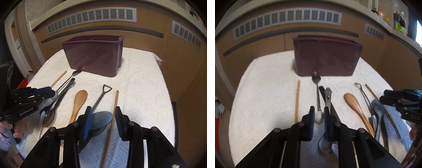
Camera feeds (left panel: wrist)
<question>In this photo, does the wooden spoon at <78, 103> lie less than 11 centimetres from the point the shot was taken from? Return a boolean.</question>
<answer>false</answer>
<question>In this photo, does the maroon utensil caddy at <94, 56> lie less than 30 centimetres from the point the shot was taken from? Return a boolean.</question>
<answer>true</answer>
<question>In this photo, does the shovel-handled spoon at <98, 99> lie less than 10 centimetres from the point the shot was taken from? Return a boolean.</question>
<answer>false</answer>
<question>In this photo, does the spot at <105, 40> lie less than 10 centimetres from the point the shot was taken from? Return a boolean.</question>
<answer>false</answer>
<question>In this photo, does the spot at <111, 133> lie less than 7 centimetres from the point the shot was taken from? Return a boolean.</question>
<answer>false</answer>
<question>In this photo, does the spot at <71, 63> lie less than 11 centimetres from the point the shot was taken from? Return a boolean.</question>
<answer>false</answer>
